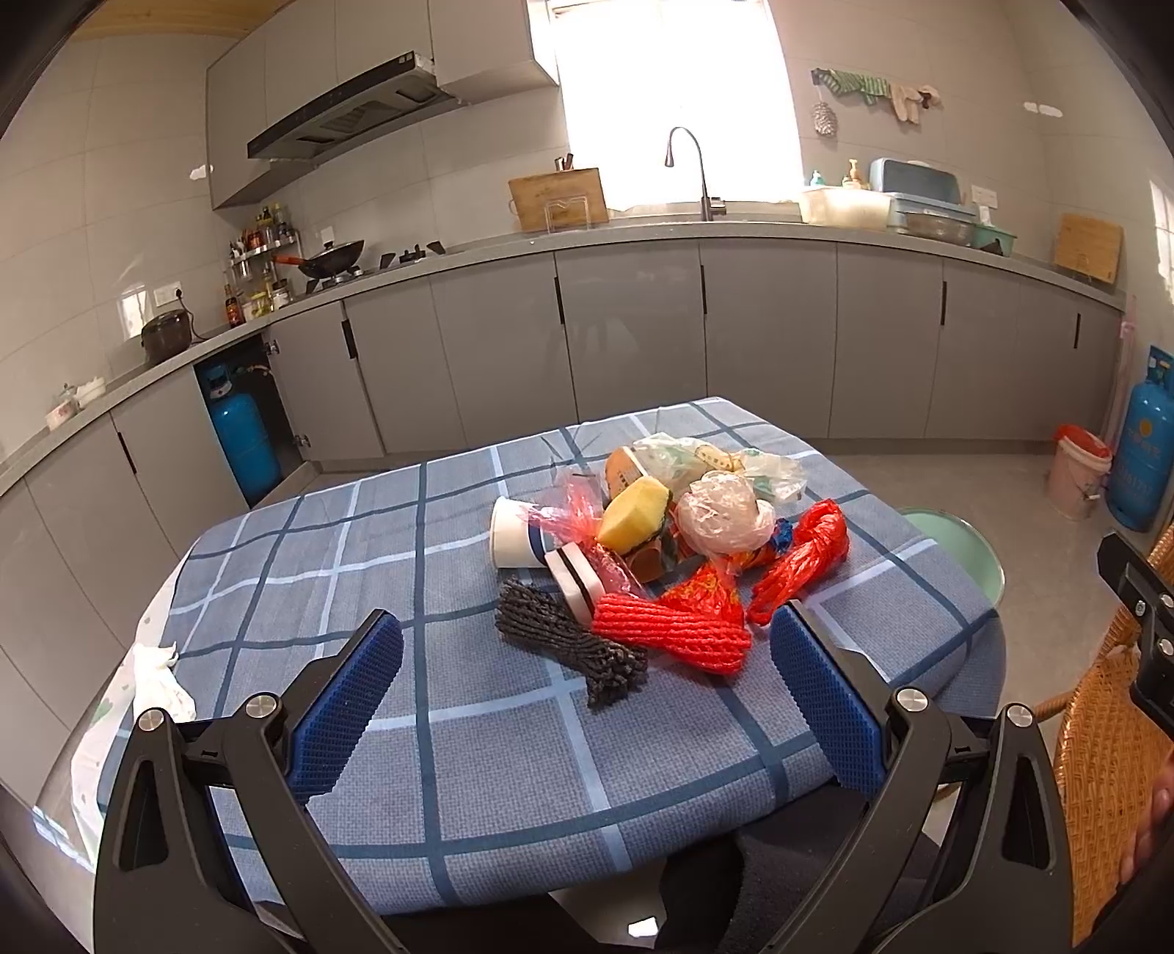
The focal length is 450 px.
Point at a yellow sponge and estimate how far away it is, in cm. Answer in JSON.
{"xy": [629, 521], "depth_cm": 34.3}
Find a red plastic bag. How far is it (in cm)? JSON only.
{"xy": [821, 531], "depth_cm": 33.4}
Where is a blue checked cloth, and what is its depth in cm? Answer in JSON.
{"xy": [483, 787], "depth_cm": 23.3}
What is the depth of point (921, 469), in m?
1.245
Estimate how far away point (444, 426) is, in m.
1.605
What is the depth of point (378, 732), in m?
0.271
